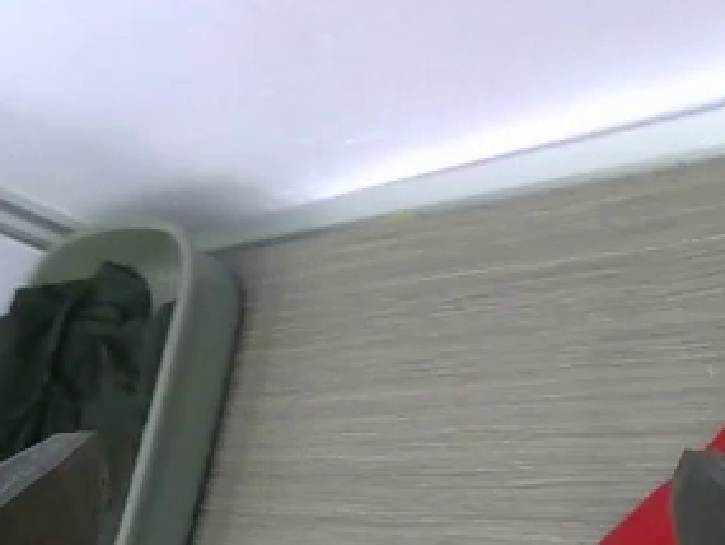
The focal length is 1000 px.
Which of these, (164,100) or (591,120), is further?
(164,100)

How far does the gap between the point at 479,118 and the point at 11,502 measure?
46.4 cm

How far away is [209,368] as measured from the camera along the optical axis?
66.3 cm

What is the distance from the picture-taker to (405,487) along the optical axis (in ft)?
1.759

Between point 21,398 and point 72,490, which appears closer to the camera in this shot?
point 72,490

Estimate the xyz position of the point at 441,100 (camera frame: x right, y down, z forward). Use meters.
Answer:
(0.043, -0.092, 0.544)

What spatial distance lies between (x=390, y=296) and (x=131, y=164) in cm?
22.8

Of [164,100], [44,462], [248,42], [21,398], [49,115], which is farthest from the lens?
[21,398]

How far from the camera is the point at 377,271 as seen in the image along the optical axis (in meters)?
0.615

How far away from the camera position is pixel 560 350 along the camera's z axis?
494mm

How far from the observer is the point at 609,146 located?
52.3 centimetres

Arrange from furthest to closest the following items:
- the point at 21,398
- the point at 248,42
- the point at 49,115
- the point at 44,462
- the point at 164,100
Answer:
1. the point at 21,398
2. the point at 49,115
3. the point at 164,100
4. the point at 248,42
5. the point at 44,462

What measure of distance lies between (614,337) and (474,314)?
0.094 metres

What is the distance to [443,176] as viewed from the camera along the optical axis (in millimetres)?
607

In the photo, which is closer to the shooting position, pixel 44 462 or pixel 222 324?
pixel 44 462

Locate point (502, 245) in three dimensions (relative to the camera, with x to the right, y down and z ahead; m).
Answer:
(0.077, -0.014, 0.549)

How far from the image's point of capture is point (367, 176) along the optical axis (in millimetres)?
650

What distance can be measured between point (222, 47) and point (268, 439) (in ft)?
0.802

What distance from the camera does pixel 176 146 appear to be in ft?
2.184

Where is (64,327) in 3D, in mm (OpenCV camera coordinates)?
(-236, 44, 799)

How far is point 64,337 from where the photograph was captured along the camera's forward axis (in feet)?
2.612

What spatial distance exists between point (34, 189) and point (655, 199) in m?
0.514

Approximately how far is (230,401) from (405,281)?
16.3 cm
